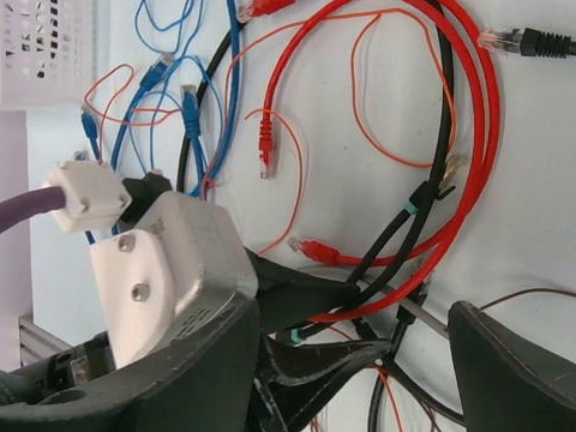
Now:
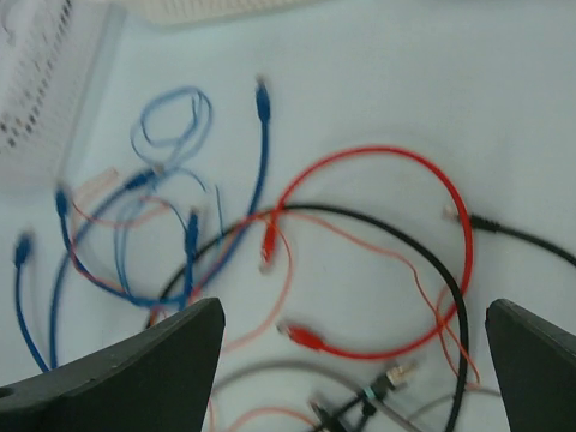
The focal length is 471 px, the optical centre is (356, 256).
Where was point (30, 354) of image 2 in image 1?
hidden
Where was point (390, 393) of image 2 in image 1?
[428, 294]
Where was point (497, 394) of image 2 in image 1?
[571, 297]
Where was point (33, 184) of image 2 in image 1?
[65, 99]
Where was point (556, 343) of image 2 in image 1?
on the gripper
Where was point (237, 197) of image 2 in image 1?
[243, 74]
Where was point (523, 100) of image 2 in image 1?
out of view
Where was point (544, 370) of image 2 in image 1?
on the gripper
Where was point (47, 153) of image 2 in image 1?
[68, 62]
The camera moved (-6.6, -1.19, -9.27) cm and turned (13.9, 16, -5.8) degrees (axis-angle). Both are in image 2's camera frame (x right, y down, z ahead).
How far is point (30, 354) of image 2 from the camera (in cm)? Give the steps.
Match in image 1: hidden, so can't triangulate
Depth by eye ≈ 50.4 cm
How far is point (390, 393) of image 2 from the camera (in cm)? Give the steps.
Match in image 1: (428, 294)
Lens distortion: small
With the camera's turn undone = (428, 294) rotated by (-13.9, -16, 5.8) degrees = (285, 415)
Disparity in x = 285 - 390 = -105 px
Pixels from centre = 285 - 356 = -71 px
Depth = (focal length · move right - pixels from centre · move ahead) / disparity = (471 · (-6.6) - (-71) · (-9.27)) / (-105) = (-3108.6 - 658.17) / (-105) = -3766.77 / (-105) = 35.9 cm
